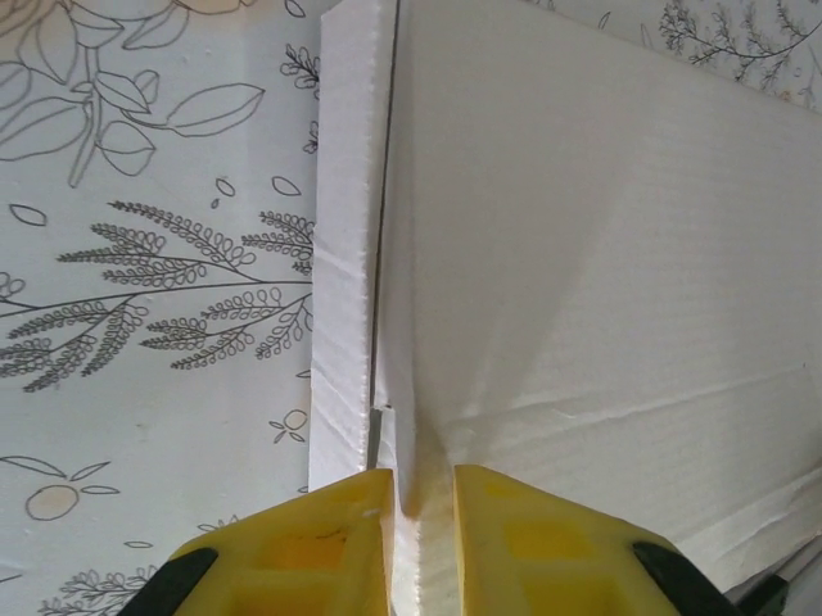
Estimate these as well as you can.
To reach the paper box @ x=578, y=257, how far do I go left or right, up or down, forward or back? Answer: 0.042 metres to the right / 0.025 metres up / 0.058 metres forward.
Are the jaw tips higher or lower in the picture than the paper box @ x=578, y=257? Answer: Lower.
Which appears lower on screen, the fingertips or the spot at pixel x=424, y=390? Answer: The fingertips.
